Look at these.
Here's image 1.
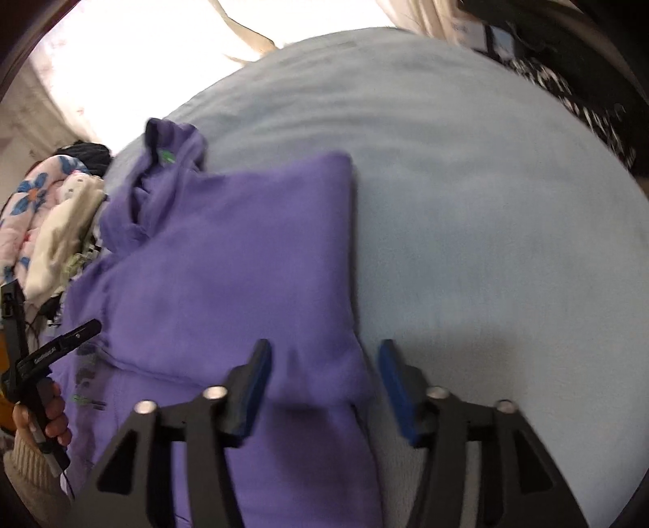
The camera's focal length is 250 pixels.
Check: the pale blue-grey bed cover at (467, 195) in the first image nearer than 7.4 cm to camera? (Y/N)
N
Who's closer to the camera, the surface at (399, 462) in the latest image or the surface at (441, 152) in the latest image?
the surface at (399, 462) in the latest image
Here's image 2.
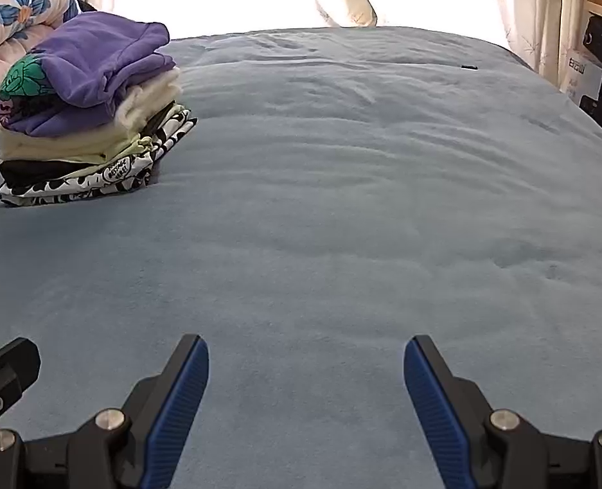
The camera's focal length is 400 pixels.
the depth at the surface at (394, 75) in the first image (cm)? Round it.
roughly 29 cm
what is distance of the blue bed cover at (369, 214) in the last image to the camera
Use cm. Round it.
roughly 45 cm
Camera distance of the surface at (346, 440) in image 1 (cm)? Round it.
roughly 11 cm
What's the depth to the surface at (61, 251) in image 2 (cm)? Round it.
roughly 42 cm
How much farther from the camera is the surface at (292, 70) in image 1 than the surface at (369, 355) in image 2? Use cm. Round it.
12 cm
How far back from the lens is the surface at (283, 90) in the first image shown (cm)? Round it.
roughly 37 cm
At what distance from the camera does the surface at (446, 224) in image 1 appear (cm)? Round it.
roughly 16 cm
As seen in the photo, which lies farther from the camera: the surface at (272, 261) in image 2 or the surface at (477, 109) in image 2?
the surface at (477, 109) in image 2
